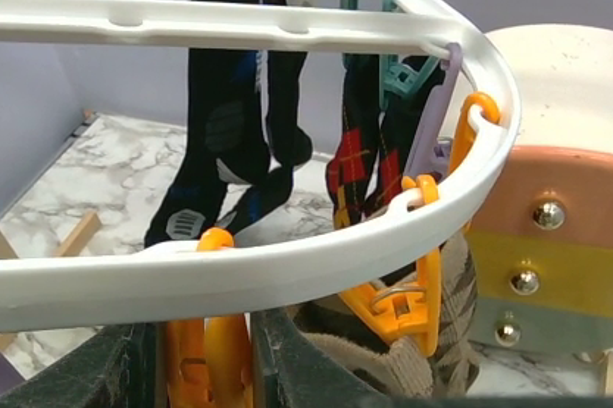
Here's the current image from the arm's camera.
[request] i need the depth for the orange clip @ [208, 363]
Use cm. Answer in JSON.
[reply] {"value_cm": 12.9}
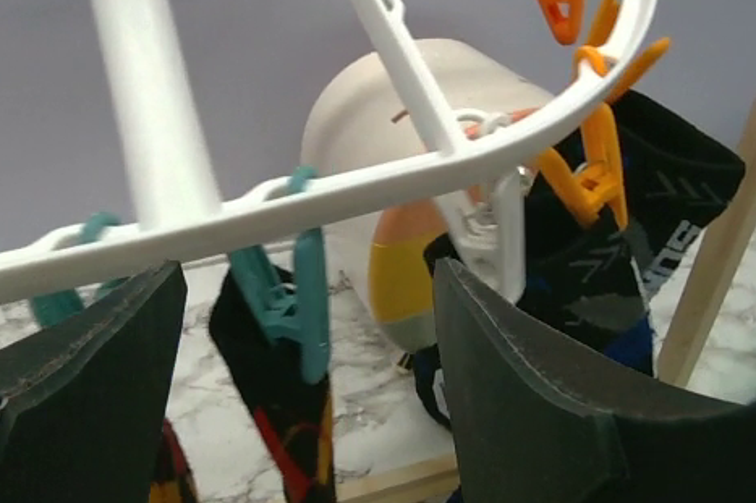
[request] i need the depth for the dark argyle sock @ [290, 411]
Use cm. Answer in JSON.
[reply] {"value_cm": 18.8}
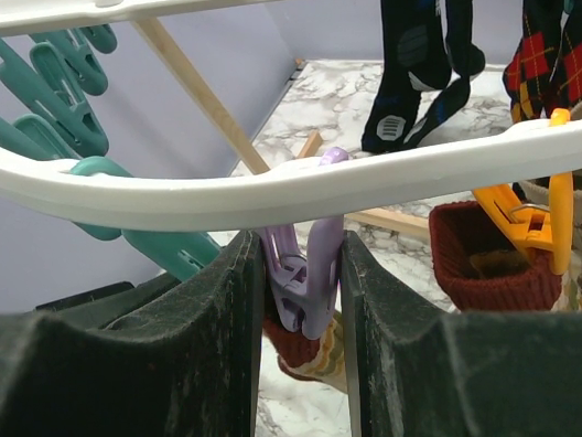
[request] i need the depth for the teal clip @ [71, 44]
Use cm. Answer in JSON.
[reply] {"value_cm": 22.9}
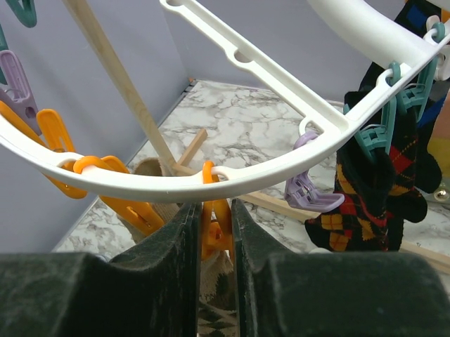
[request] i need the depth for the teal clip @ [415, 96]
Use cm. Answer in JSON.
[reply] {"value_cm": 21.1}
